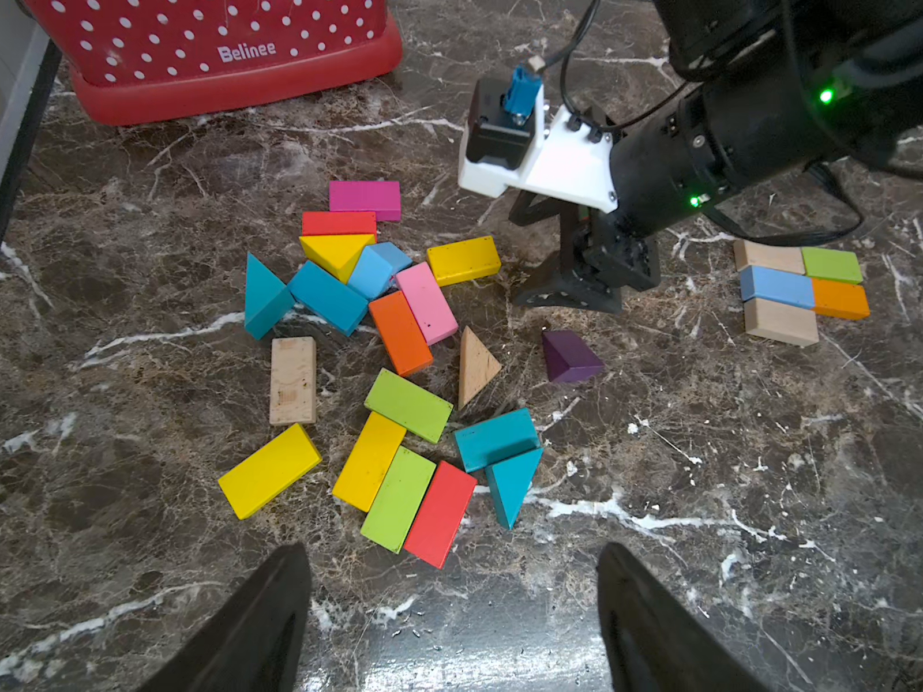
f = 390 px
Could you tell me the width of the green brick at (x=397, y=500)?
3.0 cm

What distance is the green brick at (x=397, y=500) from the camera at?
26.7 cm

